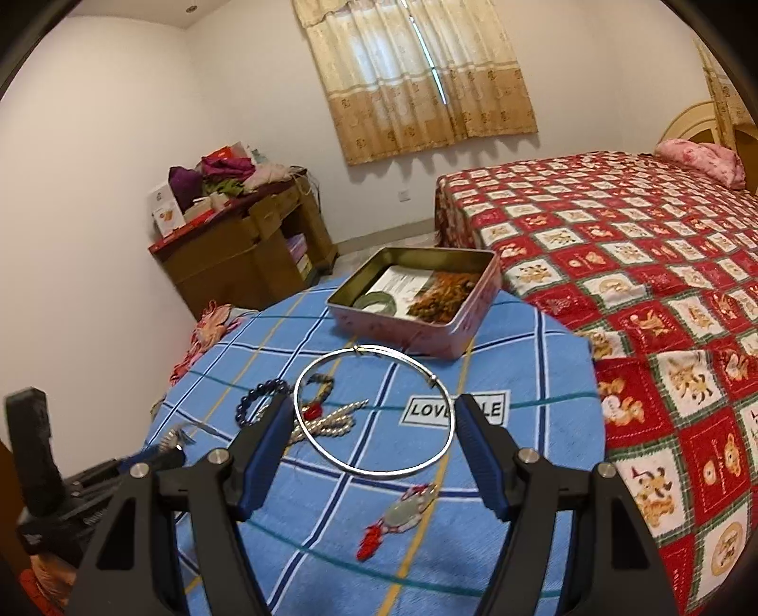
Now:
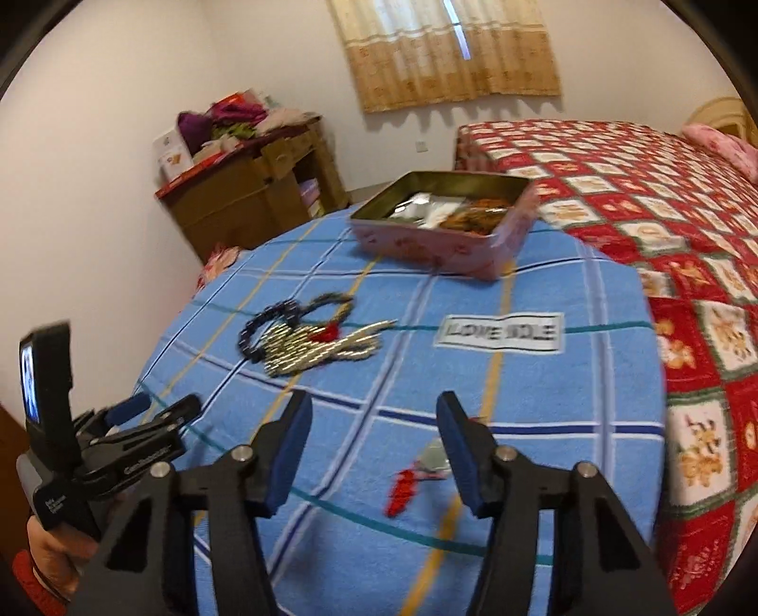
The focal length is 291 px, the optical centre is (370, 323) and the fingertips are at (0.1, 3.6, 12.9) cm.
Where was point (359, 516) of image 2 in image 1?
[337, 559]
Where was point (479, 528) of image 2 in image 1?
[430, 569]
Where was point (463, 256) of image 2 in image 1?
[426, 340]
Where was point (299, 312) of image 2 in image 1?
[287, 390]
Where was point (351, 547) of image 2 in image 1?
[331, 582]
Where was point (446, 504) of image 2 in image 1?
[404, 551]
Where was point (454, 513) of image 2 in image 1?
[410, 558]
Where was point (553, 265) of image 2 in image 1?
[507, 343]
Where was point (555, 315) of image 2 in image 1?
[503, 392]
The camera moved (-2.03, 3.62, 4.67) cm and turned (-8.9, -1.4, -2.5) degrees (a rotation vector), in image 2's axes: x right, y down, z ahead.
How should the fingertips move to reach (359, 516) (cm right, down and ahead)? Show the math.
Same point in image 1: (337, 559)
Lens distortion: too large to triangulate
Estimated depth ≈ 13.9 cm
Right of the camera ≈ -0.6 cm
Down from the camera ≈ 11.0 cm
Offset = (right, down, depth) − fingertips = (-0.6, 11.0, 13.9) − (0.1, 3.6, 12.9) = (-0.7, 7.4, 1.0) cm
Would closing now pinch that exact spot? no
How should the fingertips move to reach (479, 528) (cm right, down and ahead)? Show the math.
Same point in image 1: (430, 569)
Lens distortion: too large to triangulate
Estimated depth ≈ 11.2 cm
Right of the camera ≈ 5.5 cm
Down from the camera ≈ 10.3 cm
Offset = (right, down, depth) − fingertips = (5.5, 10.3, 11.2) − (0.1, 3.6, 12.9) = (5.4, 6.7, -1.7) cm
Would closing now pinch that exact spot? no
